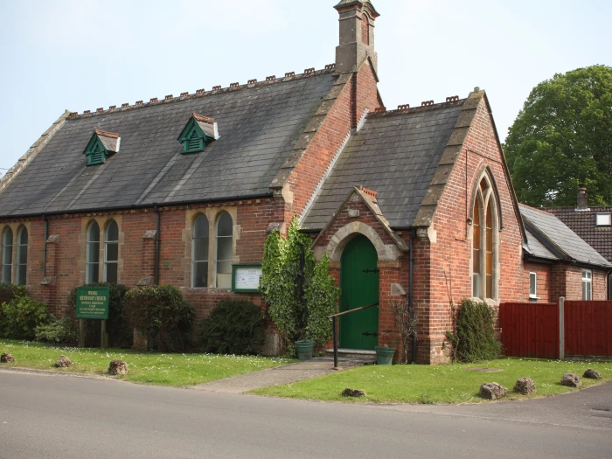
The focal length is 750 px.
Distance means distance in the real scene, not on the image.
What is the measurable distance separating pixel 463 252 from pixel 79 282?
12660 mm

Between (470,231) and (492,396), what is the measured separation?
7.90 metres

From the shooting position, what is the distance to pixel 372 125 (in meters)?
23.4

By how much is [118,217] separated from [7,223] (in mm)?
5808

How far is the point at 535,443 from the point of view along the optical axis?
30.3ft

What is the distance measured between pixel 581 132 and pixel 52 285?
3206cm

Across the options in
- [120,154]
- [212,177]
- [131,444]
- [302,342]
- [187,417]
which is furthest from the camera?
[120,154]

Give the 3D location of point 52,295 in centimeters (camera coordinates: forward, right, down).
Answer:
(2530, -856, 222)

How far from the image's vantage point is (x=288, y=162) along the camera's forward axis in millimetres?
20688

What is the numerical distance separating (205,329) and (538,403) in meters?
10.3

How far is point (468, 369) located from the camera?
16969 millimetres

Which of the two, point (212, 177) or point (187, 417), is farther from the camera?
point (212, 177)

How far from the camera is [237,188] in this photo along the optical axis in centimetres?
2120

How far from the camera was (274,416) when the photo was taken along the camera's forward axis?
10.9 metres

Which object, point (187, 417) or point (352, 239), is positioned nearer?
point (187, 417)

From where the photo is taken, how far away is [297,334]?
1975 cm

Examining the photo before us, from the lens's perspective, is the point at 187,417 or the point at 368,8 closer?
the point at 187,417

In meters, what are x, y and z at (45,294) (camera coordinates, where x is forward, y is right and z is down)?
(25.27, -8.79, 2.19)

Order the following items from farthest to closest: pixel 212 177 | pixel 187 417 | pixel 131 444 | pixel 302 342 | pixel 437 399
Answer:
1. pixel 212 177
2. pixel 302 342
3. pixel 437 399
4. pixel 187 417
5. pixel 131 444

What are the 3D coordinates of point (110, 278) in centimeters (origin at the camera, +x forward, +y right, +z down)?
(2430, -635, 159)

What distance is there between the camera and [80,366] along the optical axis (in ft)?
56.0

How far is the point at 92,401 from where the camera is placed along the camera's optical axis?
12070 millimetres

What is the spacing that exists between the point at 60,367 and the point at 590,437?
11644 millimetres
